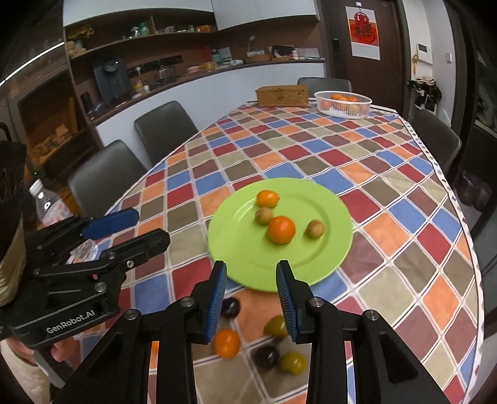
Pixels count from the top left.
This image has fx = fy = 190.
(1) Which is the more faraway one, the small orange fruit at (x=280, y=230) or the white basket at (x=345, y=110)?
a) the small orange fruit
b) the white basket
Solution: b) the white basket
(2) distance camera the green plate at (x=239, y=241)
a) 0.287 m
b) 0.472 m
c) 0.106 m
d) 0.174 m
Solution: a) 0.287 m
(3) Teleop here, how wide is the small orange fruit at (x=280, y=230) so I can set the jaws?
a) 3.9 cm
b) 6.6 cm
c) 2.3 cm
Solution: a) 3.9 cm
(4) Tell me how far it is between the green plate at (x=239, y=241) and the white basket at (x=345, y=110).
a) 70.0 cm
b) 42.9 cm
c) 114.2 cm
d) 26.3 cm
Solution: a) 70.0 cm
